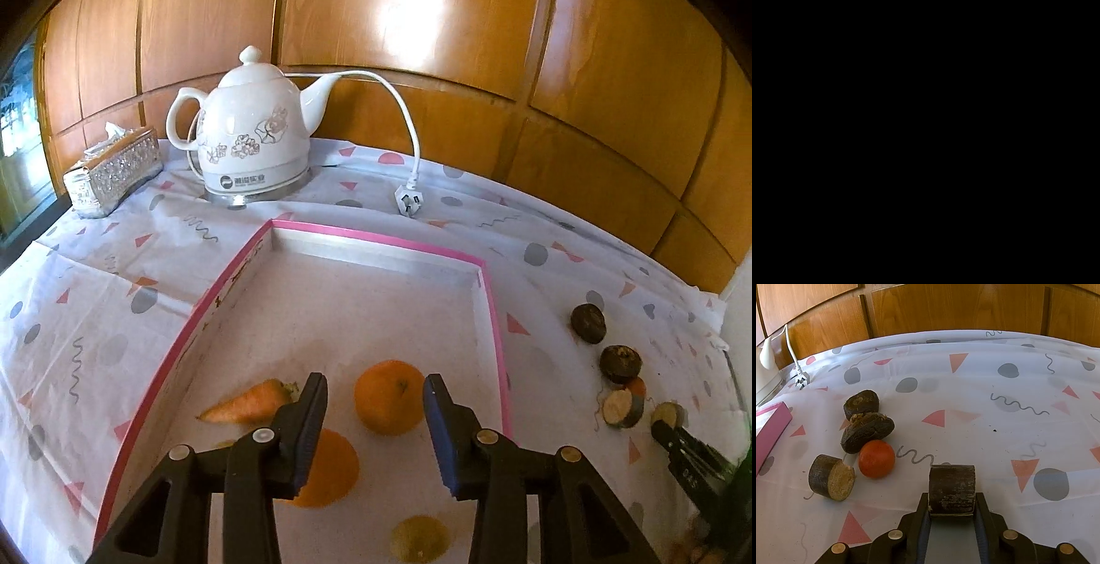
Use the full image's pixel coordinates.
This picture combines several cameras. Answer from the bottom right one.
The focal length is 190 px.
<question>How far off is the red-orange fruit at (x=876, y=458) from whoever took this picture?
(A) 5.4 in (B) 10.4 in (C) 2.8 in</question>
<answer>A</answer>
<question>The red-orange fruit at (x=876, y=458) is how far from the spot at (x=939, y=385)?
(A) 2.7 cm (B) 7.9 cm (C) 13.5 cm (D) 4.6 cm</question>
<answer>C</answer>
